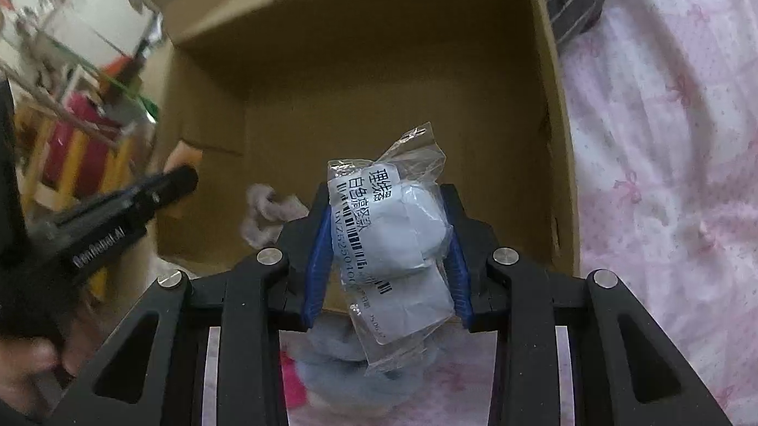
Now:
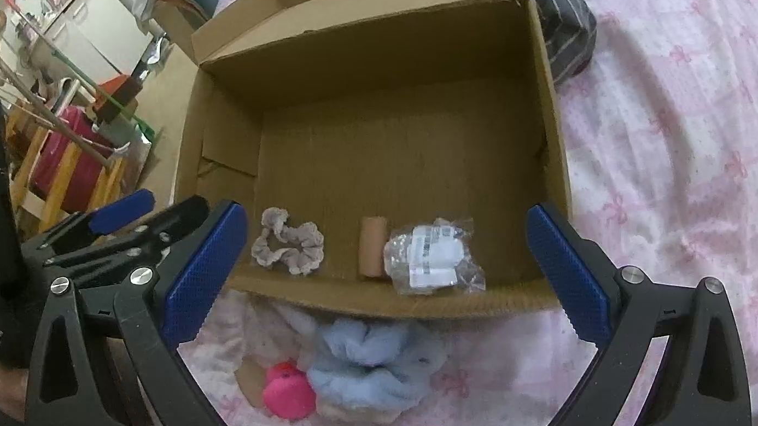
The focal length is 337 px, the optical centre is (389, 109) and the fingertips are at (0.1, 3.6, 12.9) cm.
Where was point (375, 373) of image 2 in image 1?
[360, 368]
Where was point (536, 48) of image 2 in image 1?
[534, 1]
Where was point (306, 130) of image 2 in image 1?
[292, 105]
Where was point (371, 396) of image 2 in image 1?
[356, 391]
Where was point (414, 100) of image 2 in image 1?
[405, 65]
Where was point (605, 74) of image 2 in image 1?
[616, 33]
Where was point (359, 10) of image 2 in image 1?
out of view
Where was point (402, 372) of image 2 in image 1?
[388, 367]
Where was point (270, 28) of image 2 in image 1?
out of view
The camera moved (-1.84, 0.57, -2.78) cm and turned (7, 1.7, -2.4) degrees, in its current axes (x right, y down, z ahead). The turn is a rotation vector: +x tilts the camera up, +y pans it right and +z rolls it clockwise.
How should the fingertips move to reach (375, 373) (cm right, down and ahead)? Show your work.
In image 1: (360, 368)
Lens distortion: significant, but it mostly cancels in the depth
Without the rotation = (360, 368) rotated by (-7, -1.7, 2.4) degrees = (333, 440)
Shift in y = 440 - 373 = 67 px
Pixels from centre = 440 - 109 = 331 px
Depth = (focal length · move down - pixels from centre · move ahead) / shift = (337 · 0.57 - 331 · (-2.78)) / 67 = (192.09 - (-920.18)) / 67 = 1112.27 / 67 = 16.6 cm
Right of the camera ≈ -0.9 cm
Down from the camera ≈ 16.8 cm
Offset = (right, down, depth) - fingertips = (-0.9, 16.8, 16.6) - (0.1, 3.6, 12.9) = (-1.0, 13.2, 3.7) cm
Between the fingers? no
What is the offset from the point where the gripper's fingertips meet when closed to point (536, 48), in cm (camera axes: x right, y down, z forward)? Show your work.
In image 1: (534, 1)
Lens distortion: significant, but it mostly cancels in the depth
Without the rotation = (534, 1) rotated by (-7, -1.7, 2.4) degrees = (522, 52)
Shift in x = 522 - 536 = -14 px
Pixels from centre = 522 - 389 = 133 px
Depth = (focal length · move right - pixels from centre · move ahead) / shift = (337 · (-1.84) - 133 · (-2.78)) / (-14) = (-620.08 - (-369.74)) / (-14) = -250.34 / (-14) = 17.9 cm
Right of the camera ≈ 8.5 cm
Down from the camera ≈ -3.5 cm
Offset = (right, down, depth) - fingertips = (8.5, -3.5, 17.9) - (0.1, 3.6, 12.9) = (8.4, -7.1, 5.0) cm
Between the fingers? no
